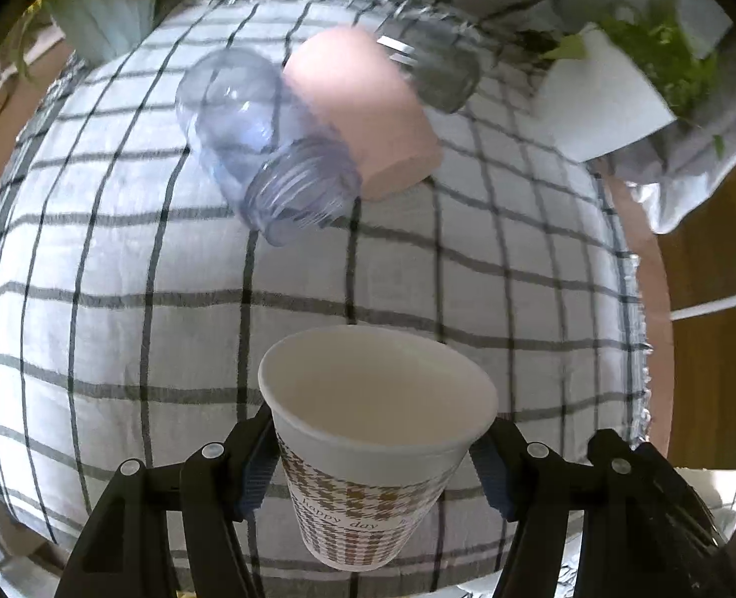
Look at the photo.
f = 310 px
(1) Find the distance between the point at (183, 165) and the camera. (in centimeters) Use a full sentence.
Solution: From the viewpoint of this photo, the point at (183, 165) is 16.3cm away.
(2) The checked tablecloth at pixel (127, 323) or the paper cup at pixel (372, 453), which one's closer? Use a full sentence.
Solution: Between the paper cup at pixel (372, 453) and the checked tablecloth at pixel (127, 323), the one more in the foreground is the paper cup.
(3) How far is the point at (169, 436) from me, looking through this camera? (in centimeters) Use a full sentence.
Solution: Looking through the camera, the point at (169, 436) is about 13.1cm away.
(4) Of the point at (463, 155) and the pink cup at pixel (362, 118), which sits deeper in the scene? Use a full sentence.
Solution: Of the point at (463, 155) and the pink cup at pixel (362, 118), the one sitting further away is the point at (463, 155).
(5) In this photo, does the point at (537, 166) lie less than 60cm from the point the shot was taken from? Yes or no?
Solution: Yes
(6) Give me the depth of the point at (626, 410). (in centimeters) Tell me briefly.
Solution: Measured from the camera, the point at (626, 410) is 22.8cm away.
